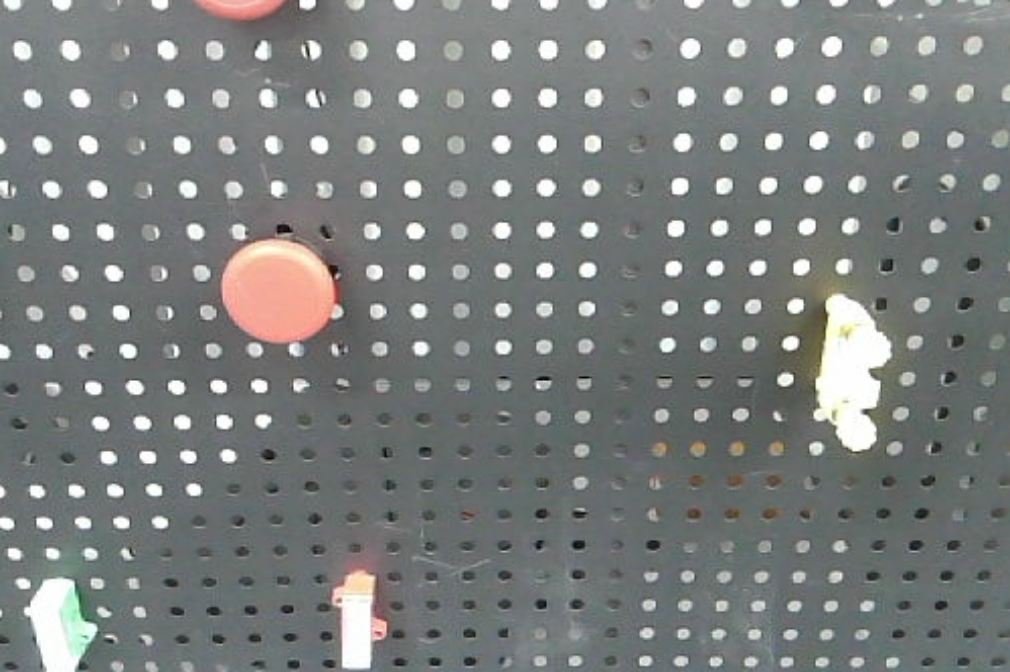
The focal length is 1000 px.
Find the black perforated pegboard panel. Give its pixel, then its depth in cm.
(585, 183), 35.3 cm
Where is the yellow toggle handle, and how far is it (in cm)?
(859, 345), 34.4 cm
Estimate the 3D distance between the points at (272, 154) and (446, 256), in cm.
7.0
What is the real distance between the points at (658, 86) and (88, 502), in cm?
28.1
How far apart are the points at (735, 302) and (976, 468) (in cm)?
13.2
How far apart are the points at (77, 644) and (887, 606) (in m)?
0.353
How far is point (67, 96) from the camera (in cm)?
33.9
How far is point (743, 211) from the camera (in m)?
0.359
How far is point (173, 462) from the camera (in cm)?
40.2
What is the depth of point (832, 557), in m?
0.429
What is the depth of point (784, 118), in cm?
34.5
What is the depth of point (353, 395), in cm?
39.1
